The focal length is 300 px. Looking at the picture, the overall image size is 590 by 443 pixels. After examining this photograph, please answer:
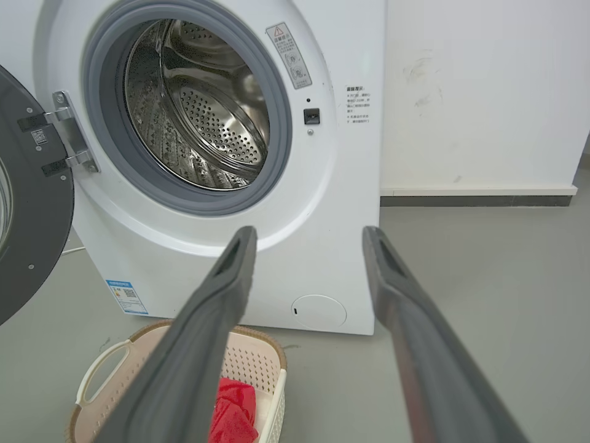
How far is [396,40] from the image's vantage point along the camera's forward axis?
2.768 feet

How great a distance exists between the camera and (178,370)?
6.5 centimetres

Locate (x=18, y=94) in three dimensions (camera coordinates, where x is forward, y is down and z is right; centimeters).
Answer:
(43.5, -18.6, -40.5)

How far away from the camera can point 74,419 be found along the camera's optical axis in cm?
43.1

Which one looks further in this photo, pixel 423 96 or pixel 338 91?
pixel 423 96

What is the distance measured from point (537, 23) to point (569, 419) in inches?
36.84

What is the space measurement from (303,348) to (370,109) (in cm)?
51.5

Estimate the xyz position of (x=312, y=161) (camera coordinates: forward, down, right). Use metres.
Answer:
(0.471, -0.093, 0.026)

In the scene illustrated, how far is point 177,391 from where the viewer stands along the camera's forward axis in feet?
0.201

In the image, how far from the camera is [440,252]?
0.889 meters

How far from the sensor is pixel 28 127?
45.5 centimetres

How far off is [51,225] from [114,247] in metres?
0.144

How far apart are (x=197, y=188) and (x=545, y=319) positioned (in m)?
0.815

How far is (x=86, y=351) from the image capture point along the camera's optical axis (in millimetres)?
730

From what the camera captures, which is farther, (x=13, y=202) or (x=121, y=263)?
(x=121, y=263)

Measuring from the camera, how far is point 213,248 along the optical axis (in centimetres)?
60.3

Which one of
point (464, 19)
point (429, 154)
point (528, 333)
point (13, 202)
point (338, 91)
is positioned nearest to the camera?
point (338, 91)

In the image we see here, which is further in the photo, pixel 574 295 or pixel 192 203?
pixel 574 295

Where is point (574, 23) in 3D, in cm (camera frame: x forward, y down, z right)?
(74.7, -53.2, 75.0)

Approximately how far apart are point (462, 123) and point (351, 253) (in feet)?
2.252

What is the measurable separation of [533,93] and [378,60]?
2.600 feet

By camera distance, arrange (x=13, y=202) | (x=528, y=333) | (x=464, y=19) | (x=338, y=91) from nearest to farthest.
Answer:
(x=338, y=91)
(x=13, y=202)
(x=528, y=333)
(x=464, y=19)

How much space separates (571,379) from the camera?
53.8 cm
